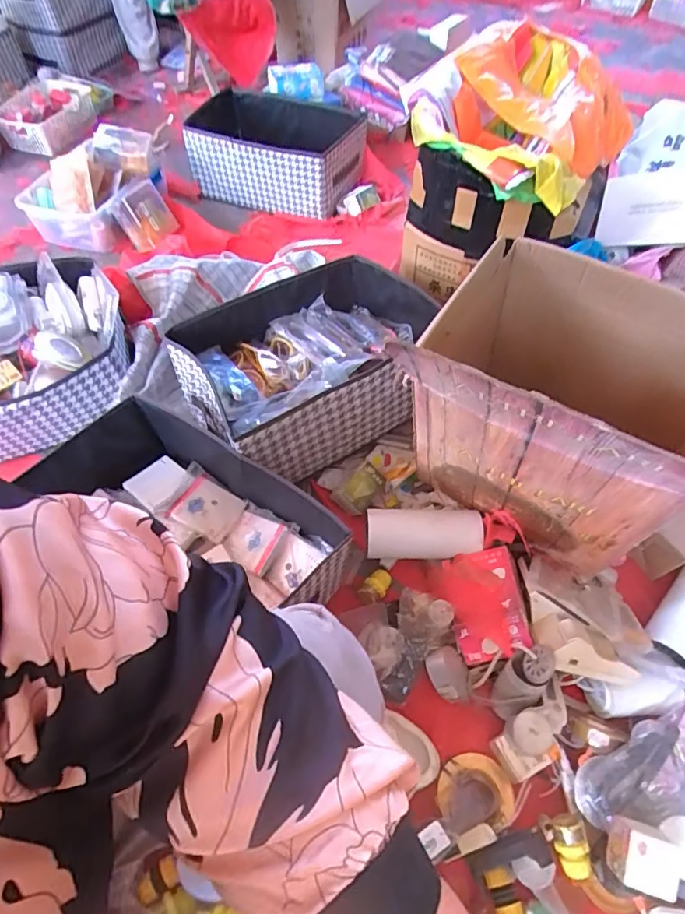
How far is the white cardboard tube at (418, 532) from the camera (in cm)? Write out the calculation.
Edges: (367, 535), (484, 534)
Real size: about 18.3 cm
Apparent size = sqrt((484 - 367)^2 + (535 - 534)^2) = 117 px
Focal length: about 510 px
Depth = focal length * real size / apparent size = 510 * 18.3 / 117 = 79.8 cm
